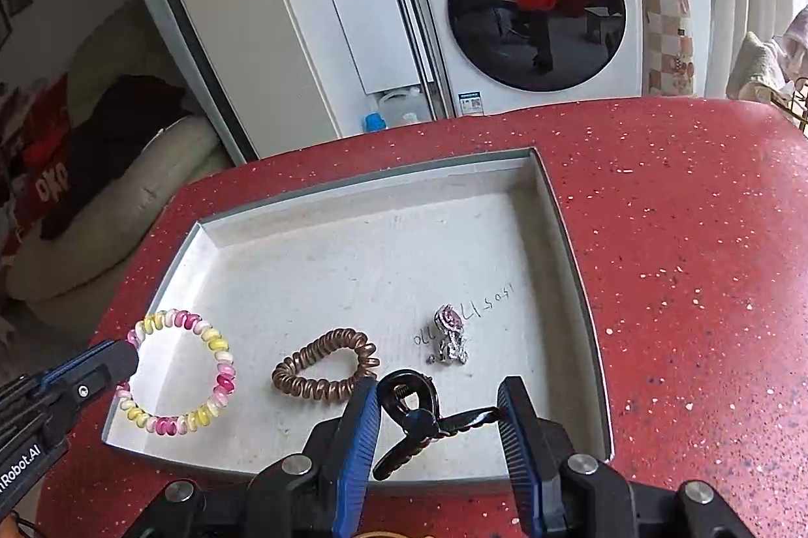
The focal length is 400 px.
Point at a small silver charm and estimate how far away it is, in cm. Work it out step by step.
Position in the image: (449, 325)
Endpoints: (447, 304), (447, 363)
Size in the image = 363 - 304 = 59 px
True size ≈ 3.1 cm
Depth = focal length * true size / size in the image = 400 * 3.1 / 59 = 21.0 cm
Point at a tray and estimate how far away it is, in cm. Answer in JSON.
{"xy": [369, 254], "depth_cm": 27.4}
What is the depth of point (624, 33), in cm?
87.8
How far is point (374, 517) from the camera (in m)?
0.166
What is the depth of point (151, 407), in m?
0.227
